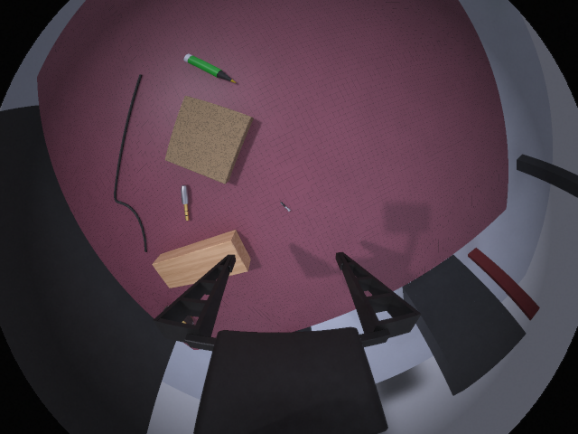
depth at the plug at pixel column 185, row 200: 26.3 cm
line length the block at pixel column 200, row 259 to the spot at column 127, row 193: 19.1 cm
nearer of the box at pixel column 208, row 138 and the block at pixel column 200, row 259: the box
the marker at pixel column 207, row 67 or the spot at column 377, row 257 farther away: the spot at column 377, row 257
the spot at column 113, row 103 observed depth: 19.3 cm
